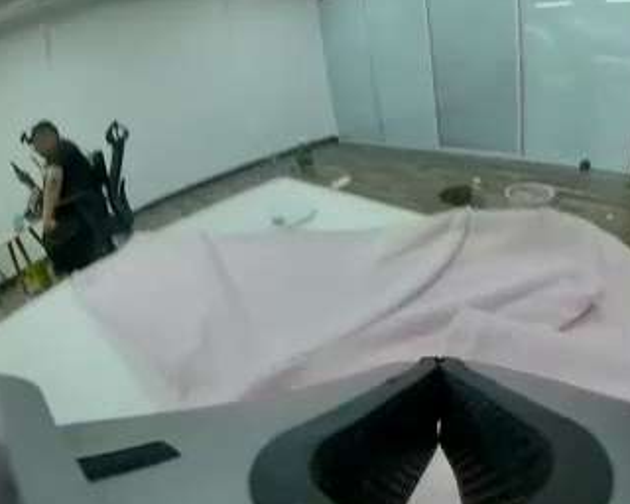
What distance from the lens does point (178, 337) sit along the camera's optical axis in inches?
9.20

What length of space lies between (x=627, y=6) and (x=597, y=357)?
9.214 feet

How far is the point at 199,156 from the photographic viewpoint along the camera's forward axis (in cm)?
429.3

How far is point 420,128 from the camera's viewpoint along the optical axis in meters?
3.29

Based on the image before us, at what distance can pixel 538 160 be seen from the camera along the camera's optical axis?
7.130 feet

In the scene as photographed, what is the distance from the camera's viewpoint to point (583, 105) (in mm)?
1554

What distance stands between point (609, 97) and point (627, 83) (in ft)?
0.62

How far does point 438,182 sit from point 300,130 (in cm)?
300.4

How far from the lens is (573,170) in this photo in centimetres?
179.9

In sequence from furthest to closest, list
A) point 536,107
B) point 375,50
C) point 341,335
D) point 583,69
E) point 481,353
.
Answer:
point 375,50, point 536,107, point 583,69, point 341,335, point 481,353

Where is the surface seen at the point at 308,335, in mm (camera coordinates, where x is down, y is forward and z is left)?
(50, 185, 5)

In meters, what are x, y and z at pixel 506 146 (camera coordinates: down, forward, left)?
(-1.071, 2.397, -1.856)

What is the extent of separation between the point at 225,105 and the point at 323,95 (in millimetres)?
1533

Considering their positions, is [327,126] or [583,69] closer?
[583,69]

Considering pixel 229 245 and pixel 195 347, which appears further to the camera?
pixel 229 245

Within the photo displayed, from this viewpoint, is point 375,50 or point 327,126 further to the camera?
point 327,126

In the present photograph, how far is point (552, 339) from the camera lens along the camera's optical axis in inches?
4.51

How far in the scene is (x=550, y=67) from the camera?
5.432ft

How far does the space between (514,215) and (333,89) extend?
4.96m

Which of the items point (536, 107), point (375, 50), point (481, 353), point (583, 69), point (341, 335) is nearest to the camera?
point (481, 353)

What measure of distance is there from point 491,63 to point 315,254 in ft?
9.91

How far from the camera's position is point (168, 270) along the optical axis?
13.97 inches

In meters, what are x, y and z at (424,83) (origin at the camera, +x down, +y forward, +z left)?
(-1.952, 2.919, -1.126)
